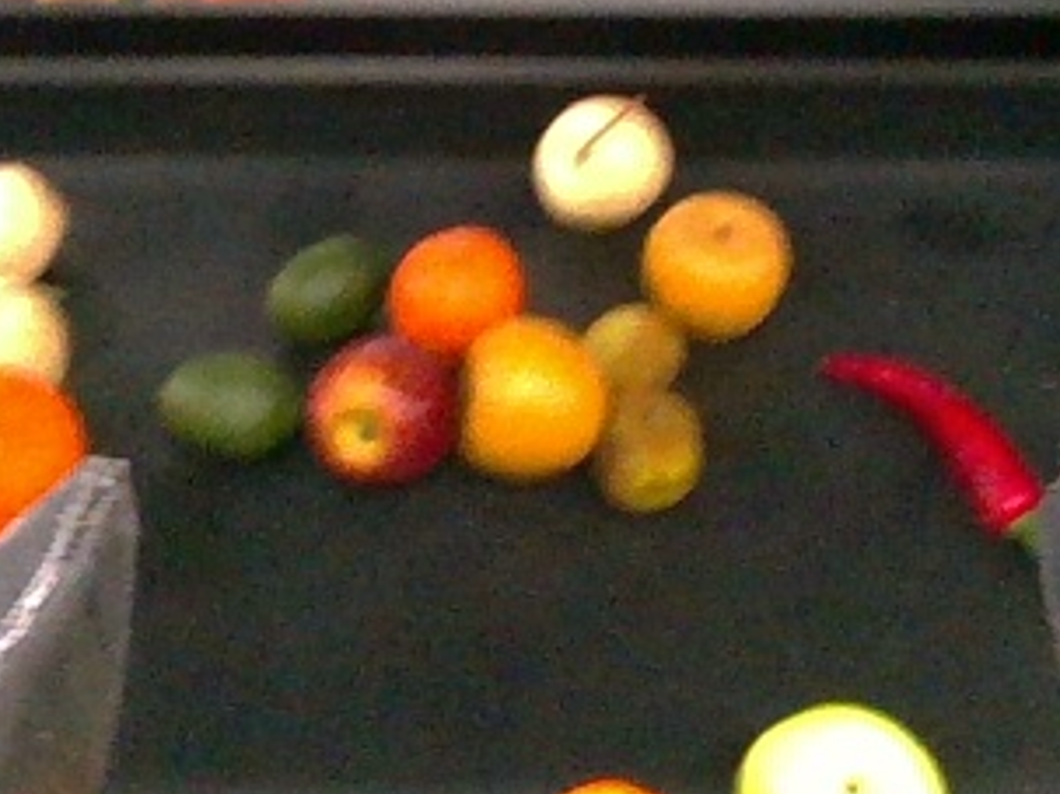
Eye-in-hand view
1. With the gripper opened to 4 cm, will the red apple @ x=383, y=397 fit between the fingers?
No.
